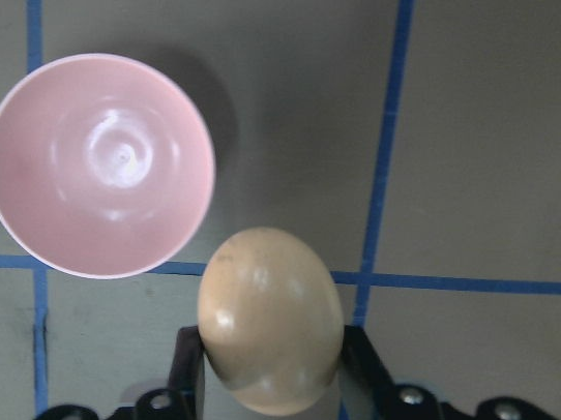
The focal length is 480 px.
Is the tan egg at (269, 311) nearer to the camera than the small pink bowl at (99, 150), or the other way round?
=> tan egg
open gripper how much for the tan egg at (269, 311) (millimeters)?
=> 42
